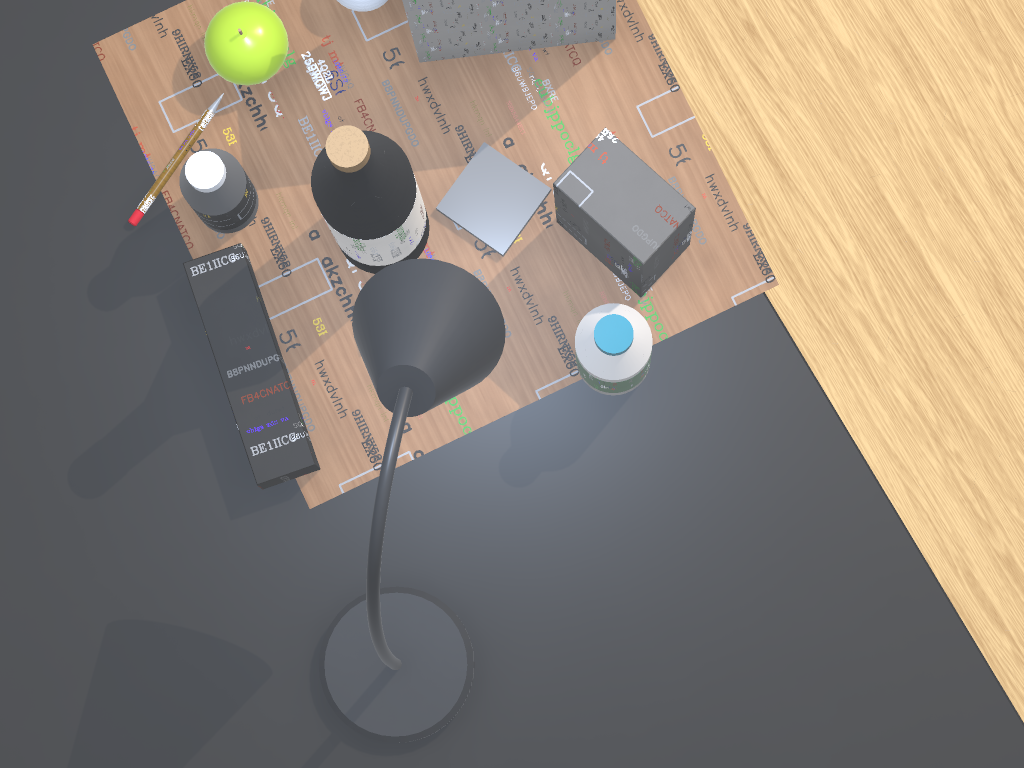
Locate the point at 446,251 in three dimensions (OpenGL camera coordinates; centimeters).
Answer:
(-5.3, 10.7, -216.1)

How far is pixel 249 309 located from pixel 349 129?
29.6cm

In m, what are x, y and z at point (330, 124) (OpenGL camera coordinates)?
(-0.148, 0.211, -2.178)

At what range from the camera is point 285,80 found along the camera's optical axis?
86.00 inches

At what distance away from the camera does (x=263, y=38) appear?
213.0 cm

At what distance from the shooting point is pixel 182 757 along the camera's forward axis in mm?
2115

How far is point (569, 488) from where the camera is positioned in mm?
2132

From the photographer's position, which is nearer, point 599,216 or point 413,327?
point 413,327

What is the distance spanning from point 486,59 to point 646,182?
241 millimetres

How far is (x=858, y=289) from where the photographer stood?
9.562 feet

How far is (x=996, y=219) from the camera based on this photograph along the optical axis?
2.919 metres

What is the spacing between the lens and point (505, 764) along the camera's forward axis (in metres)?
2.105

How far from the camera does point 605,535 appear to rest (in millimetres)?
2126

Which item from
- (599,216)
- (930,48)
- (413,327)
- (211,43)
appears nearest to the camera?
(413,327)

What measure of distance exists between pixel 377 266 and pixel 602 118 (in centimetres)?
22.3

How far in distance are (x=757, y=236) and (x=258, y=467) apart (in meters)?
0.971

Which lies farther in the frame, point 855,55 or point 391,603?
point 855,55

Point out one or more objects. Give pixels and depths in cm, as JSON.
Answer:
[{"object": "bottle", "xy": [613, 349], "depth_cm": 201.3}]
